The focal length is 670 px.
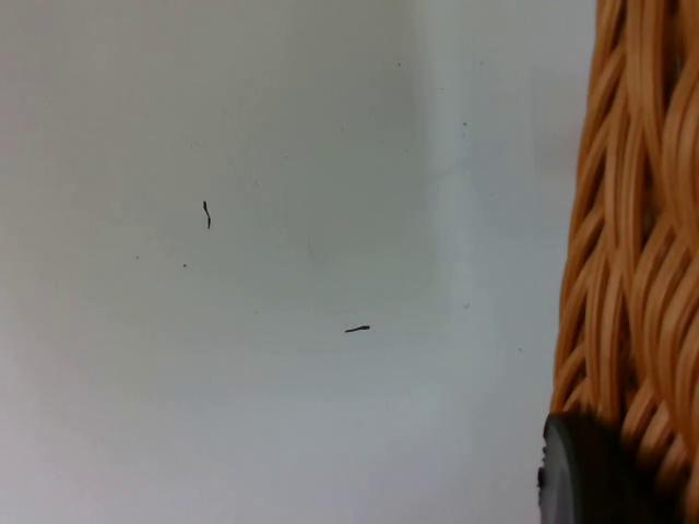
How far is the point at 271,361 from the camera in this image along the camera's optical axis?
0.349 metres

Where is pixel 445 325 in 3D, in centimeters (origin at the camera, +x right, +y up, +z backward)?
(5.2, -3.0, -38.3)

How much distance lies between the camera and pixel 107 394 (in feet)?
1.059

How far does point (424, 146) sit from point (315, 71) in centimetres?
7.1

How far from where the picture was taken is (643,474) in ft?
0.382

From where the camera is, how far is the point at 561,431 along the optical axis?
130 mm

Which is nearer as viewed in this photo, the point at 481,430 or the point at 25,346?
the point at 25,346

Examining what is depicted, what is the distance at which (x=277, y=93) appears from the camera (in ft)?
1.087

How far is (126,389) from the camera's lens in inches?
12.81

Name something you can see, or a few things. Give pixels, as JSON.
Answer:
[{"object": "weave", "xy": [639, 218]}]

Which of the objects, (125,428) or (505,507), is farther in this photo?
(505,507)

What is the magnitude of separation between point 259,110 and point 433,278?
13.1 centimetres

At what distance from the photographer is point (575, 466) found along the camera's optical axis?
0.119 meters

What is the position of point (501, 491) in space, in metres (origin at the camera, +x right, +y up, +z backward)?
(0.090, -0.133, -0.412)

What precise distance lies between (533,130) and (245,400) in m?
0.221

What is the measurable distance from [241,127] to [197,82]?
0.029 meters

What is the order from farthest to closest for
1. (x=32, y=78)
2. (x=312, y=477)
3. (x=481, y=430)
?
(x=481, y=430), (x=312, y=477), (x=32, y=78)

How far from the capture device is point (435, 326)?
0.381 meters
